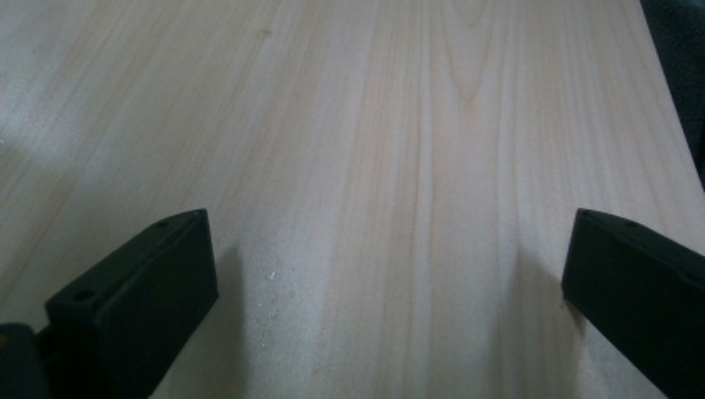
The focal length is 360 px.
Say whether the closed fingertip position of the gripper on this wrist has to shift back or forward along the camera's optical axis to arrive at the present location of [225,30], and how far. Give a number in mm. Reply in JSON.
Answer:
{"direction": "forward", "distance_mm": 29}

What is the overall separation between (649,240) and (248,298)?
0.089 meters

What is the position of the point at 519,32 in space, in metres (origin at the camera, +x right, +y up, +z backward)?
(0.066, 0.067, -0.143)

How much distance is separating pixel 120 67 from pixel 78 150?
0.037m

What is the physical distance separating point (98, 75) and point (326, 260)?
0.110 meters

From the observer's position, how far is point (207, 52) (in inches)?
5.40

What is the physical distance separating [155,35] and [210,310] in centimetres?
11.4

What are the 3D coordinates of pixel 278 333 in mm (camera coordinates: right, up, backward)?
(-19, -34, -92)

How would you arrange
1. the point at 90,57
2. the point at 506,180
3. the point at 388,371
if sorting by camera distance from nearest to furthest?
the point at 388,371 → the point at 506,180 → the point at 90,57

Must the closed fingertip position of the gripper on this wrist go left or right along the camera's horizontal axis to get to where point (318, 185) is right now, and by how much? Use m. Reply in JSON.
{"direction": "left", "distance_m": 0.020}

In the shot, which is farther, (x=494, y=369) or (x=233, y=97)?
(x=233, y=97)

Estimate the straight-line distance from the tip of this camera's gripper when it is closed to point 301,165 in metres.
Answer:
0.032

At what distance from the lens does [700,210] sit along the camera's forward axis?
0.354 ft

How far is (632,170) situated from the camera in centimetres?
11.4

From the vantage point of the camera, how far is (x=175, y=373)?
0.287ft

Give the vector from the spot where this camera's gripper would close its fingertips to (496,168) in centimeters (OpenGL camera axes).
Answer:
(3.6, 1.7, -0.1)

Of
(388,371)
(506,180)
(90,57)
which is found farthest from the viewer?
(90,57)

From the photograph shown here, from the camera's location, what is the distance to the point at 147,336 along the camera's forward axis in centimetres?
6.3

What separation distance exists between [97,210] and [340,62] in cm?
9.4

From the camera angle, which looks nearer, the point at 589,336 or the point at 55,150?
the point at 589,336

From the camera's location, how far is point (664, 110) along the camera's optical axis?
0.410ft

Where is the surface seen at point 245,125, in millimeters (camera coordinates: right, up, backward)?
(-36, 25, -121)

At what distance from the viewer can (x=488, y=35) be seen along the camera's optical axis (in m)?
0.142

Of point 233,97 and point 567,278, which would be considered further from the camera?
point 233,97

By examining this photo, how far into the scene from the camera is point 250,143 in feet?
0.388

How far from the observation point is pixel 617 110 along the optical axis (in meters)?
0.125
